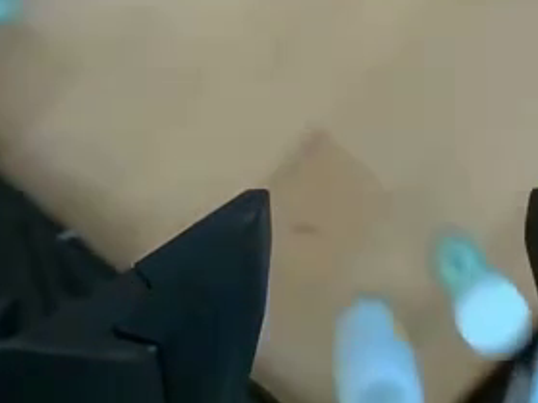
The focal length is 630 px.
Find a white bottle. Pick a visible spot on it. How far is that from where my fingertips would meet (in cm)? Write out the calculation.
Where the fingertips would meet: at (395, 220), depth ≈ 11.0 cm
White bottle: at (380, 398), depth ≈ 23.6 cm
Forward = object depth - fingertip depth = 23.6 - 11.0 = 12.6 cm
Right of the fingertips ≈ 0.6 cm
Down from the fingertips ≈ 9.0 cm
Total distance = sqrt(forward^2 + right^2 + down^2) = sqrt(12.6^2 + 0.6^2 + 9.0^2) = 15.5 cm
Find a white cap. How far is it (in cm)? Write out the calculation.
Pixel: (492, 307)
Edges: (464, 339), (521, 297)
Size in the image = sqrt((521 - 464)^2 + (339 - 297)^2) = 71 px
Physical size ≈ 2.6 cm
Depth = focal length * physical size / size in the image = 630 * 2.6 / 71 = 23.1 cm
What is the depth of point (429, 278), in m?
0.29
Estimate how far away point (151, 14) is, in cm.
26.9
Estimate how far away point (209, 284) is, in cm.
7.2
